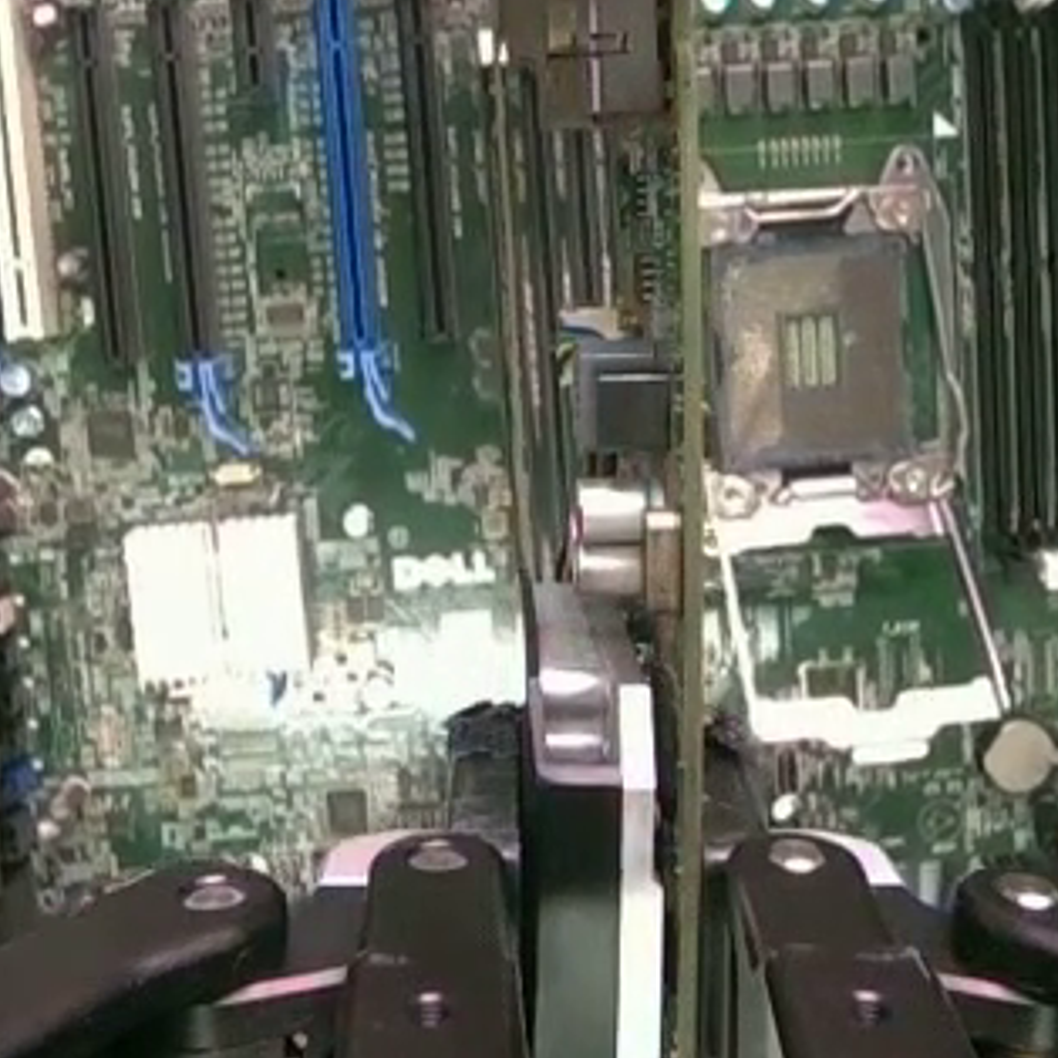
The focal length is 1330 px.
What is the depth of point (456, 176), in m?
0.34
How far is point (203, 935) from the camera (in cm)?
9.2
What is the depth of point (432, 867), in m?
0.10
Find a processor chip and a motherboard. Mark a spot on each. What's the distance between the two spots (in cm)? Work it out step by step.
Processor chip: pixel (810, 304), depth: about 34.0 cm
Motherboard: pixel (210, 143), depth: about 33.3 cm
Difference in the image plane: about 15.7 cm
Depth difference = 34.0 - 33.3 = 0.7 cm
Distance = sqrt(difference in the image plane^2 + depth difference^2) = sqrt(15.7^2 + 0.7^2) = 15.7 cm
